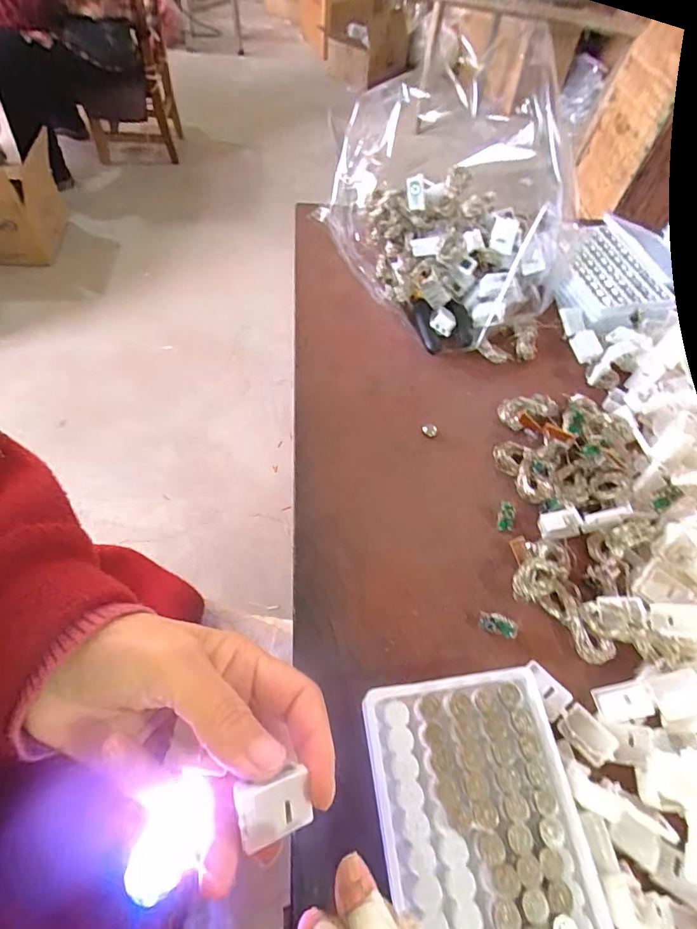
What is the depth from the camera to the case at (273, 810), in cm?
17.1
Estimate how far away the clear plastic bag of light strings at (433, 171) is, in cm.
41.0
